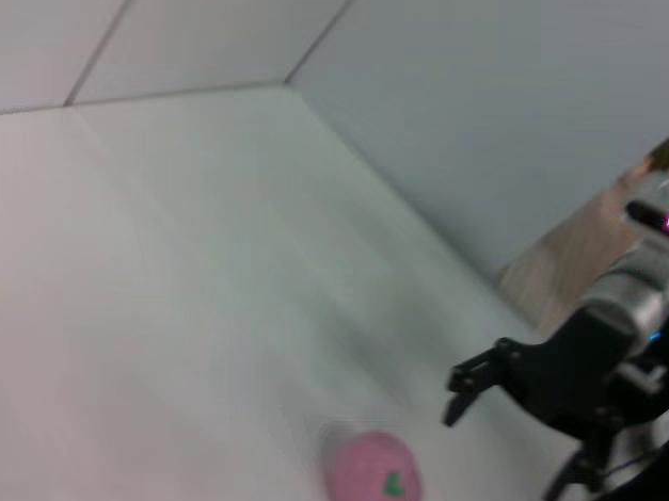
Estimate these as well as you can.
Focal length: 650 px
- What's the z-distance of pixel [564, 39] from the camera? Reply in plain English.
- 707mm, roughly.
- what is distance of pixel [497, 241] to the camera
Reply in plain English.
- That's 824mm.
- Quick check: how far is pixel [86, 280] from pixel [400, 391]? Reply in plain English.
- Just about 278mm.
- For my depth test, please say which of pixel [400, 391] and pixel [275, 474] is the farther object. Reply in plain English.
- pixel [400, 391]
- At what distance from the camera does pixel [86, 280] appear? Reply in plain English.
- It's 437mm away.
- What's the as-the-crow-flies distance from pixel [354, 269] to pixel [275, 474]? Reply in plain English.
- Close to 268mm.
